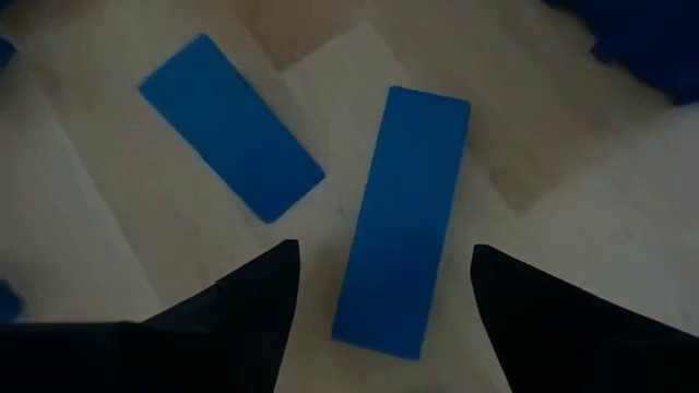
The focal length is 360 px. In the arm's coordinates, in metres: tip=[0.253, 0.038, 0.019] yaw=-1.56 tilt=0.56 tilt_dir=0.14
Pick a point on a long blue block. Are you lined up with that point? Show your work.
Long blue block: pixel (403, 218)
Spot straight below the gripper: (386, 258)
Error right in the image ≈ 0.006 m
Error up in the image ≈ 0.013 m
Image right, in the arm's axes = (cos(yaw), sin(yaw)) = (cos(-1.56), sin(-1.56)) = (0.011, -1.000)
Image up, in the arm's axes = (-sin(yaw), cos(yaw)) = (1.000, 0.011)
Move = error right × image right + error up × image up = 0.006 × (0.011, -1.000) + 0.013 × (1.000, 0.011) = (0.013, -0.006) m
Goal = tip + move = (0.253, 0.038) + (0.013, -0.006) = (0.266, 0.032) m
Distance to move = √(0.013² + (-0.006)²) = 0.014 m
Lined up (within 0.02 m)? 0.014 < 0.02, so yes
